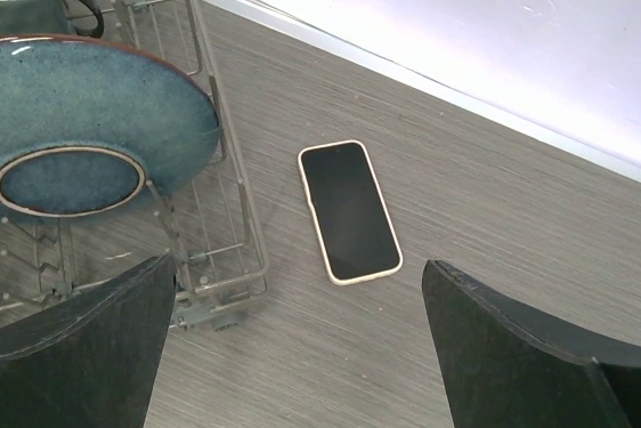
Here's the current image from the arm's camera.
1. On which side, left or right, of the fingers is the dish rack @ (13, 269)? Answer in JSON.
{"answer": "left"}
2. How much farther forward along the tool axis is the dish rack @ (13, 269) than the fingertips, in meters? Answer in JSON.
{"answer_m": 0.141}
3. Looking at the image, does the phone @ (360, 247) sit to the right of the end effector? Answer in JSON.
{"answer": true}
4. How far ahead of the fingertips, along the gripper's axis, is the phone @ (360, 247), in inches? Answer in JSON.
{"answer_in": 7.0}
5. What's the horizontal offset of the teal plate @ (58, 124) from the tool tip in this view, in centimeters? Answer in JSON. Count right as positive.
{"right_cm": -13.5}
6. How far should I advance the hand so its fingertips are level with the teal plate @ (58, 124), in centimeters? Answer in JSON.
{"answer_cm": 11.5}
